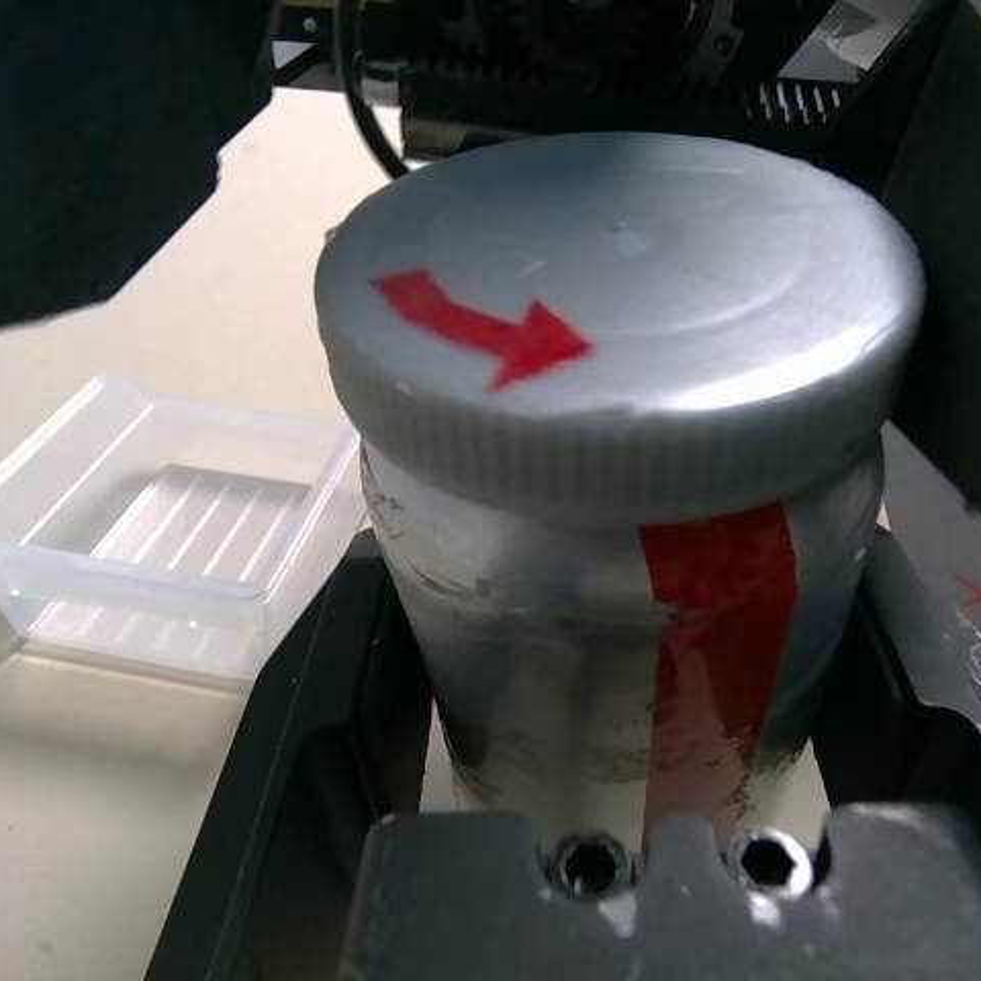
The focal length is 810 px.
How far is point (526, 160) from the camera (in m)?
0.086
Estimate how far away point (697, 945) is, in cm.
5.3
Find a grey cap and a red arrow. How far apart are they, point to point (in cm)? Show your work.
Grey cap: pixel (585, 325), depth: about 6.2 cm
Red arrow: pixel (532, 346), depth: about 6.1 cm
Difference across the image: about 0.4 cm
Depth difference = 6.2 - 6.1 = 0.1 cm
Distance = sqrt(difference across the image^2 + depth difference^2) = sqrt(0.4^2 + 0.1^2) = 0.4 cm
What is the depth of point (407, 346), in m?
0.061
